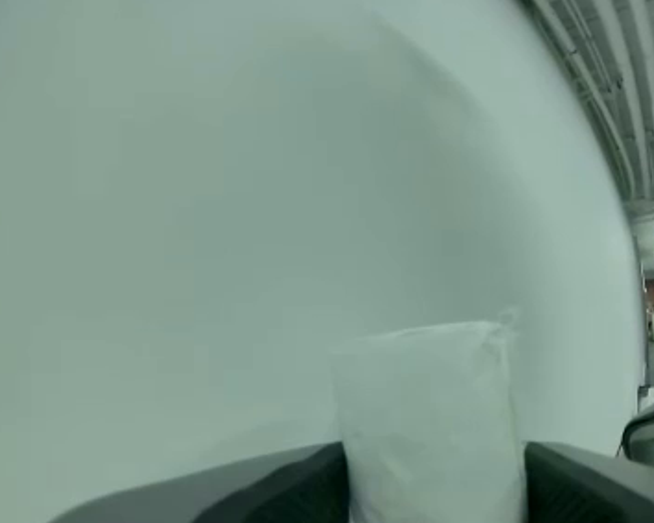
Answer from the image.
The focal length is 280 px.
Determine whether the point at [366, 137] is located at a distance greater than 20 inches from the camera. no
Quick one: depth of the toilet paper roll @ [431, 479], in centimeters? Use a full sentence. In this image, the depth of the toilet paper roll @ [431, 479] is roughly 6 centimeters.
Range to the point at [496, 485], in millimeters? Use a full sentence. The point at [496, 485] is at a depth of 52 millimeters.
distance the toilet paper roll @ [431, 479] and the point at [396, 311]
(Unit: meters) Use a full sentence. The distance of the toilet paper roll @ [431, 479] from the point at [396, 311] is about 0.12 meters.
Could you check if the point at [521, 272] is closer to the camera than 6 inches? no
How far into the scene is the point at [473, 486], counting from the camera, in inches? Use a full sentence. From the lens, the point at [473, 486] is about 2 inches away.
